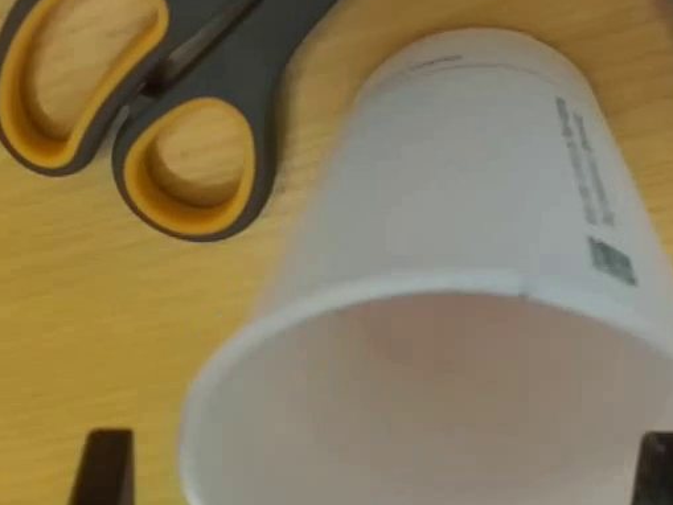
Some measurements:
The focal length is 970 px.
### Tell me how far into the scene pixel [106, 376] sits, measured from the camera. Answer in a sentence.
Pixel [106, 376] appears at a camera distance of 30.7 centimeters.

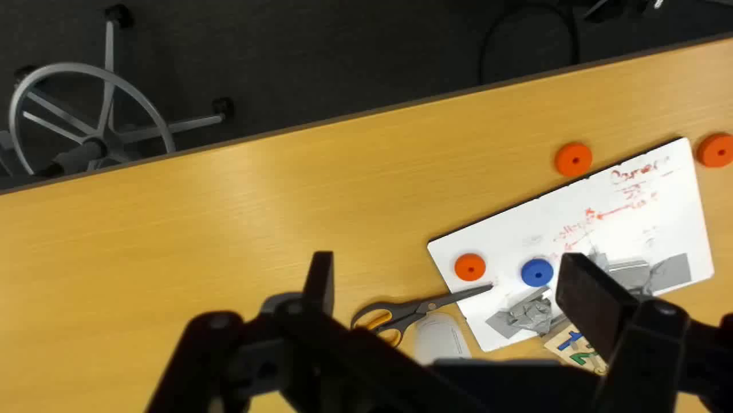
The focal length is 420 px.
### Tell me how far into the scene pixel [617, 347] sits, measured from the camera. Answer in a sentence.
Pixel [617, 347] appears at a camera distance of 9.3 centimeters.

